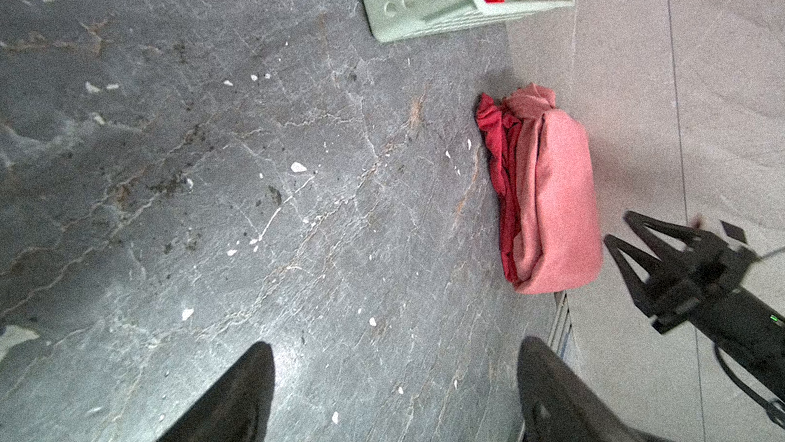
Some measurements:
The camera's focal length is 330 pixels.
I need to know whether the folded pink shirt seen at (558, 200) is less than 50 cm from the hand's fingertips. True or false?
True
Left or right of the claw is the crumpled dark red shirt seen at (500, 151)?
Right
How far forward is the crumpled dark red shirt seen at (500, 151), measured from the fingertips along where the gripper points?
26.9 cm
